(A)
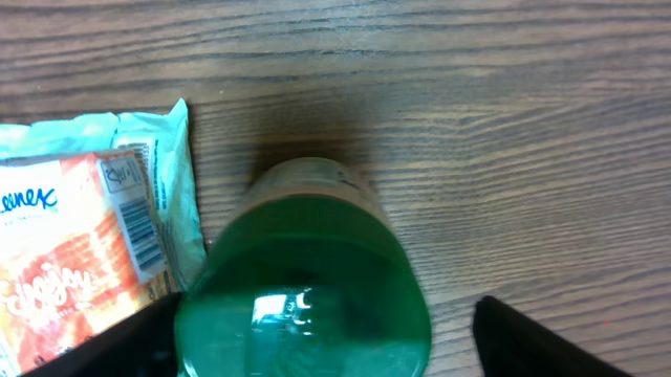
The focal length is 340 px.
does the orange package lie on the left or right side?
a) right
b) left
b
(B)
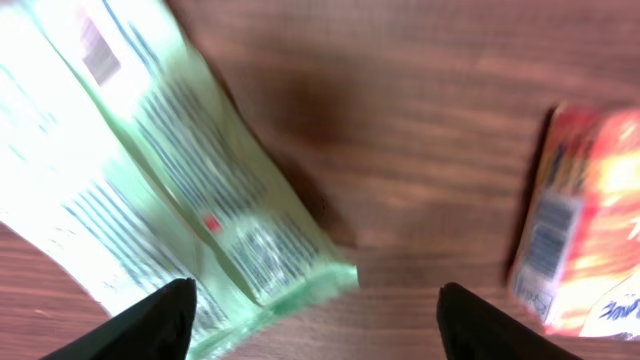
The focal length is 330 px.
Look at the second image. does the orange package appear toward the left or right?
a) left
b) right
b
